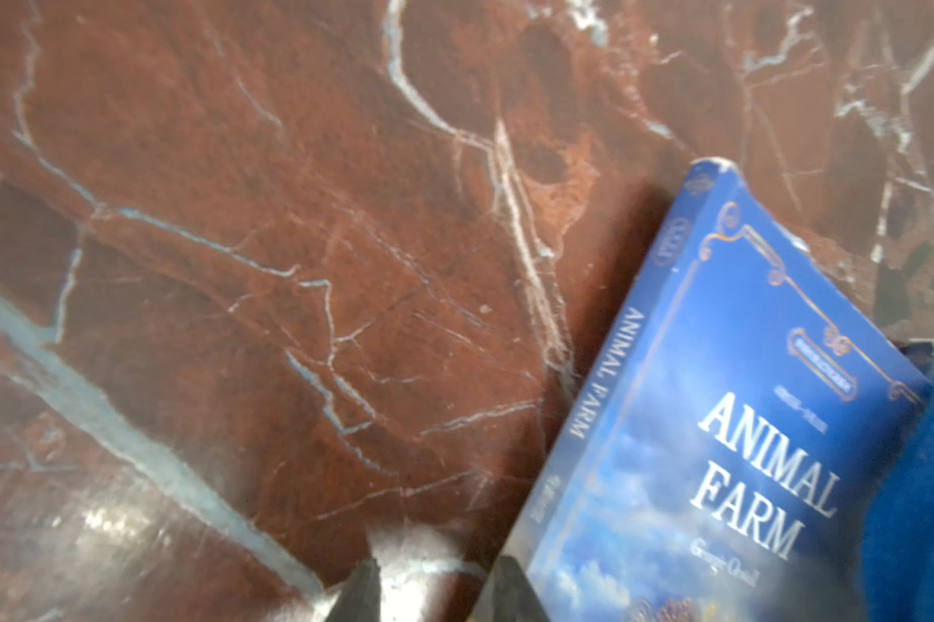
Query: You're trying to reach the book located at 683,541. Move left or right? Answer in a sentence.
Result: In the photo, the book located at 683,541 is found to the right of the gripper.
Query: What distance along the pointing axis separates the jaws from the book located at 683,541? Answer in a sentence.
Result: The book located at 683,541 lies ahead of the gripper tips, along the gripper axis, by 0.018 meters.
